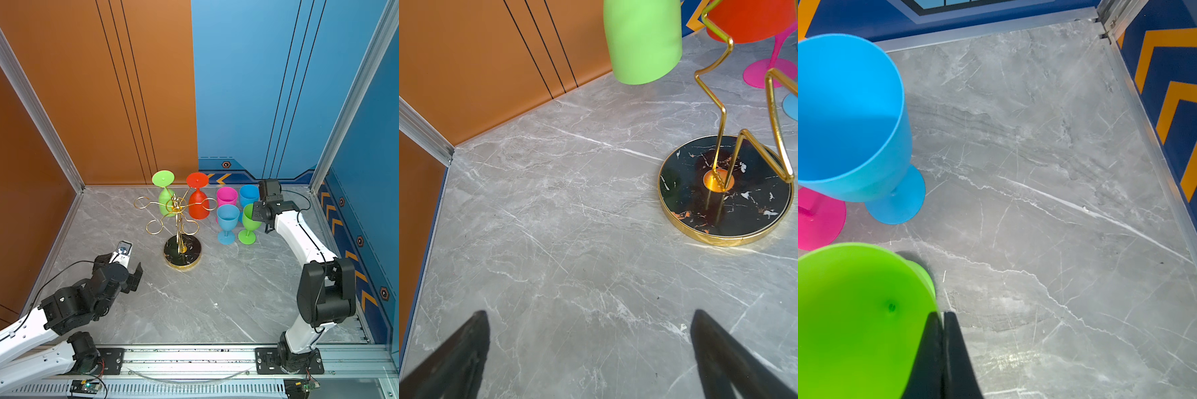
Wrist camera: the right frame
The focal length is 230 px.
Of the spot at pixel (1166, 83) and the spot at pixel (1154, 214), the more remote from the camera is the spot at pixel (1166, 83).
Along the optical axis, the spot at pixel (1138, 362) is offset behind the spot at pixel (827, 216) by 5.1 centimetres.
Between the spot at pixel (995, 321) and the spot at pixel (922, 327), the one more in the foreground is the spot at pixel (922, 327).
